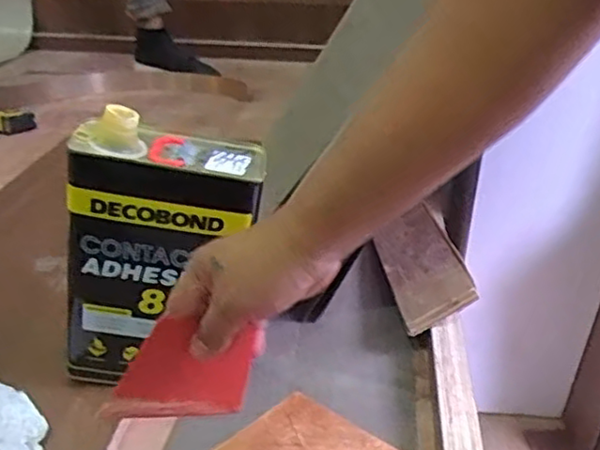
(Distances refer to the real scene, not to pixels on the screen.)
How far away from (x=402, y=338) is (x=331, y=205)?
39.6cm

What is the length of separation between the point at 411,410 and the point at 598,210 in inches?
17.04

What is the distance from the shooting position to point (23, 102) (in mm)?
1485

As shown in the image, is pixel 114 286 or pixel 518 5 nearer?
pixel 518 5

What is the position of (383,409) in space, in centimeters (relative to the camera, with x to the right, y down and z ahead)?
(8.7, 19.1, 66.2)

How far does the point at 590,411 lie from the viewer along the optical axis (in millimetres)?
1035

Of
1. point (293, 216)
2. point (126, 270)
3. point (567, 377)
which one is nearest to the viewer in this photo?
point (293, 216)

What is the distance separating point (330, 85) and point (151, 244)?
27.45 inches

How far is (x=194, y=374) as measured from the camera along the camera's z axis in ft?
1.605

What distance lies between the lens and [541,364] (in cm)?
104.9

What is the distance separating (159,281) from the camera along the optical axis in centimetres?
62.1

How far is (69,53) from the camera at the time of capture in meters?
1.970

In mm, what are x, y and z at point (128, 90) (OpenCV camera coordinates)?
(-412, -320, 1655)

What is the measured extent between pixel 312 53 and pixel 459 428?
1.525 m

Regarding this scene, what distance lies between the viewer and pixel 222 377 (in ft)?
1.648

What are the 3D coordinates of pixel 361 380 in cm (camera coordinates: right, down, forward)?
(6.8, 16.9, 70.0)

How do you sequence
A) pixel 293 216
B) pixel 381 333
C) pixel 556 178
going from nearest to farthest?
pixel 293 216
pixel 381 333
pixel 556 178

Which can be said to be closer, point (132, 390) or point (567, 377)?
point (132, 390)

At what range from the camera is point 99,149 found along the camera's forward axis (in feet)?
1.881

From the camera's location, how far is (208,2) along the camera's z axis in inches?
71.26

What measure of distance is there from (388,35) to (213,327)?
88.2cm

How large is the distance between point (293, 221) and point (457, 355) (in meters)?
0.332

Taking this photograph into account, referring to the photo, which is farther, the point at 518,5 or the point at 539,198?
the point at 539,198
